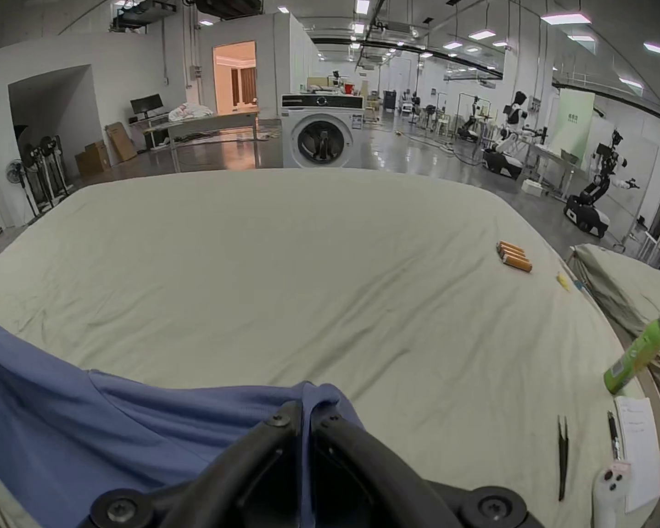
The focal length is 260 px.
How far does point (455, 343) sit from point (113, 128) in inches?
245.57

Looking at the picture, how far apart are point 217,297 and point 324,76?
796.6 cm

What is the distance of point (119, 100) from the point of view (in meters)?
3.559

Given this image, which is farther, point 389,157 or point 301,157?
point 389,157

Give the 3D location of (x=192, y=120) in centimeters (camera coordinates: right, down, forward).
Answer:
(-100.9, -111.5, 161.1)

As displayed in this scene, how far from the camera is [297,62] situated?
5477 millimetres

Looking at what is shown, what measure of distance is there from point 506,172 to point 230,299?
489.7 cm

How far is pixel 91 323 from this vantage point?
0.305m

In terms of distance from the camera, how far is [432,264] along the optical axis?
0.469m

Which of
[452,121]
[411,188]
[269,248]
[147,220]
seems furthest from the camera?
[452,121]

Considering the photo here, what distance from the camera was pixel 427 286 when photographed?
41.8 centimetres

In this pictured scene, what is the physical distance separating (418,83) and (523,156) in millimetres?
3746

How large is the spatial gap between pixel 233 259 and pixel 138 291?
185mm

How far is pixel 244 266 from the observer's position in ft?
1.435

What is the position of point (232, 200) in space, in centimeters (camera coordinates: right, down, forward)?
(-26.5, -17.8, 67.2)

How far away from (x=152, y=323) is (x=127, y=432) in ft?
0.777

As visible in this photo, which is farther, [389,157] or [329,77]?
[329,77]

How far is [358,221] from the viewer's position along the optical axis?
1.921ft

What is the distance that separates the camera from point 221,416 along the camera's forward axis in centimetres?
15.2

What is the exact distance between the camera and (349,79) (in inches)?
242.33

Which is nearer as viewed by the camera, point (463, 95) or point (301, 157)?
point (301, 157)

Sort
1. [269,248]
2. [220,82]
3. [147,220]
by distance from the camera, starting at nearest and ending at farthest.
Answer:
[269,248] < [147,220] < [220,82]

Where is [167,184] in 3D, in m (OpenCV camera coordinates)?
(-0.595, -0.311, 0.825)
